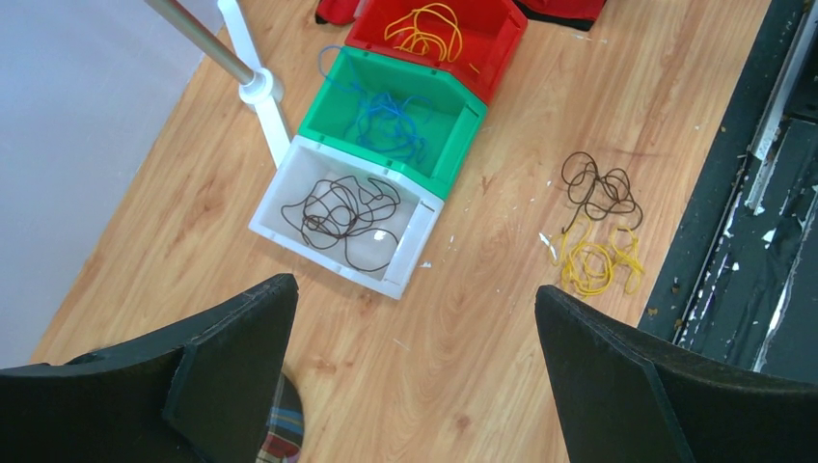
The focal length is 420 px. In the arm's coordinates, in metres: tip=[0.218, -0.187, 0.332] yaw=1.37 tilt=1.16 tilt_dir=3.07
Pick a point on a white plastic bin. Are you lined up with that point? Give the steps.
White plastic bin: pixel (316, 163)
Where the gripper would land if lowered vertically: (499, 332)
Offset right in the image ≈ -0.205 m
Offset up in the image ≈ 0.194 m
Image right, in the arm's axes = (cos(yaw), sin(yaw)) = (cos(1.37), sin(1.37)) = (0.199, 0.980)
Image up, in the arm's axes = (-sin(yaw), cos(yaw)) = (-0.980, 0.199)
Move = offset right * image right + offset up * image up = -0.205 * (0.199, 0.980) + 0.194 * (-0.980, 0.199) = (-0.231, -0.162) m
New position = tip + move = (0.218, -0.187) + (-0.231, -0.162) = (-0.013, -0.349) m
Length of the move = sqrt((-0.231)^2 + (-0.162)^2) = 0.282 m
Lined up (within 0.02 m)? 0.282 >= 0.02, so no
